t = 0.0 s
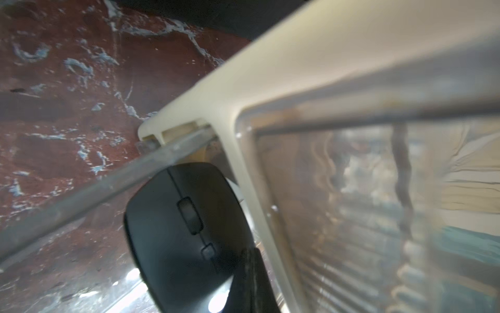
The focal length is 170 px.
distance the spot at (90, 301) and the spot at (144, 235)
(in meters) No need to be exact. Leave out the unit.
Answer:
0.14
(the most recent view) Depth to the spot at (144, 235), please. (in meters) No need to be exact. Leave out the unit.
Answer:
0.08
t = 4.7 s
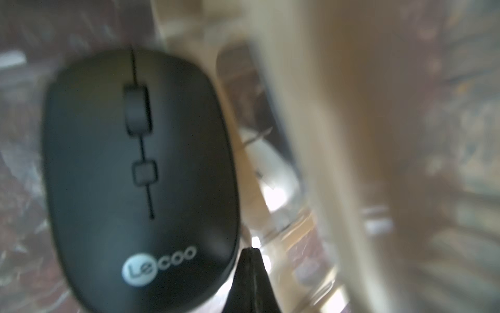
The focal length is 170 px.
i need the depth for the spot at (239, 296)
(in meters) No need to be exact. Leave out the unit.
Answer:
0.06
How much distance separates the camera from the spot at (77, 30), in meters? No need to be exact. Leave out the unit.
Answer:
0.13
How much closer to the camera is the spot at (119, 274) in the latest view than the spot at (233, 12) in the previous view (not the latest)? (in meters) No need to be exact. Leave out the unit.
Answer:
0.11
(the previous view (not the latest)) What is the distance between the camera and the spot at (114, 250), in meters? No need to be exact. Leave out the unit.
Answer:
0.16
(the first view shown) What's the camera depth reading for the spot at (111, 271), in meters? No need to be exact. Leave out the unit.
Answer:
0.16
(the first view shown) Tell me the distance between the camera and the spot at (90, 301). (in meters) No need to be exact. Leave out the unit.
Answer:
0.15
